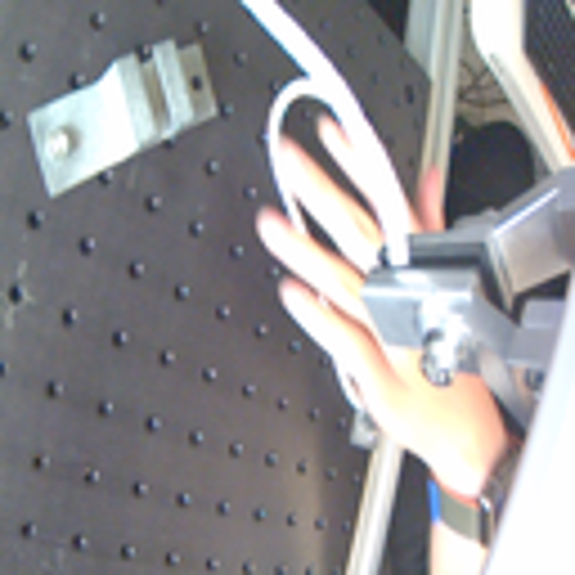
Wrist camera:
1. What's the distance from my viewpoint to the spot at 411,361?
23.8 cm.
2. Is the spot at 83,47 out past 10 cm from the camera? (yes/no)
Yes.
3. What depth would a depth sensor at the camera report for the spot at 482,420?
25.1 cm.
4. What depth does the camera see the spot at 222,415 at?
24.0 cm.
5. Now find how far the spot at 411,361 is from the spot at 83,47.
19.8 cm.
